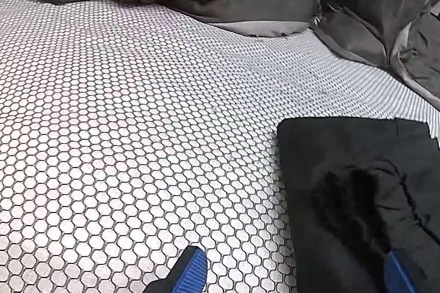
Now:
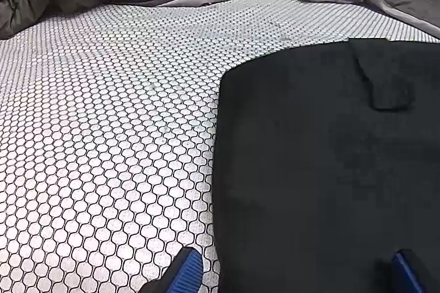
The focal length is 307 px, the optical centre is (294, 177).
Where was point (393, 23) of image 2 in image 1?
[410, 95]
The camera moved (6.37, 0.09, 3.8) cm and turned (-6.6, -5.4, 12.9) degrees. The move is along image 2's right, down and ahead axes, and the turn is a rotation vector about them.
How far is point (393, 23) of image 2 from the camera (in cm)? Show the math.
In image 1: (410, 95)
Lens distortion: too large to triangulate
Depth by eye ≈ 57.7 cm
